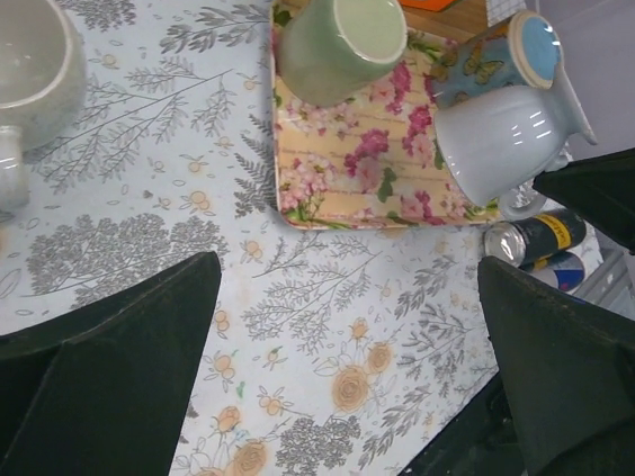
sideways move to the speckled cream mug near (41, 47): 18.7 cm to the left.
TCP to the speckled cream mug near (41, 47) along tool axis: 16.0 cm.
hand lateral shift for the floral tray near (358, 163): 0.7 cm to the right.
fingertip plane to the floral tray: 23.0 cm.
